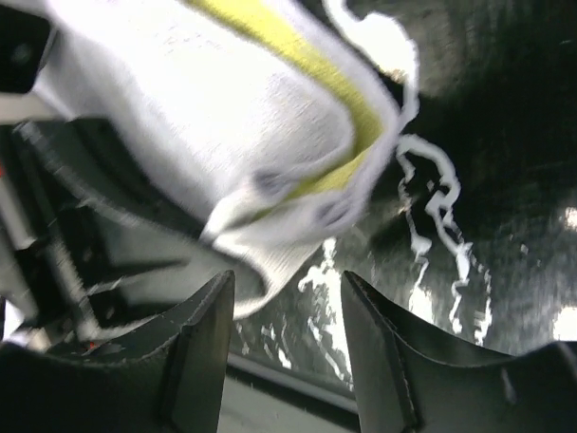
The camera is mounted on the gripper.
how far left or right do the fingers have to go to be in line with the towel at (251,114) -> 14 mm left
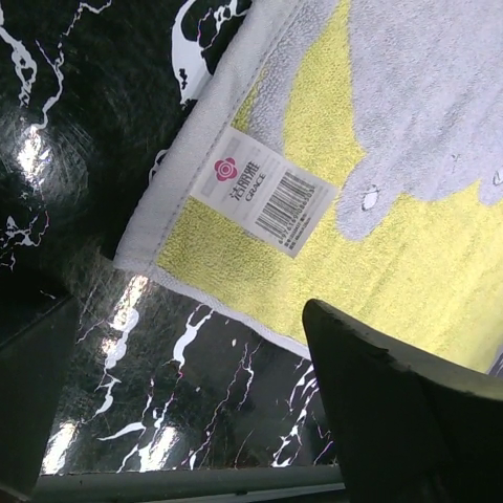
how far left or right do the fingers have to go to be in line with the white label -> 22 mm right
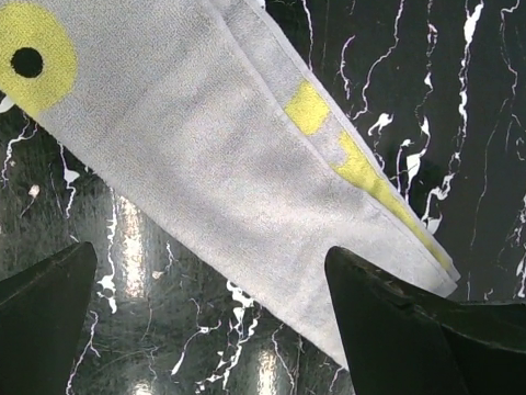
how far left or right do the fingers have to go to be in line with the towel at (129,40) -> 45 mm left
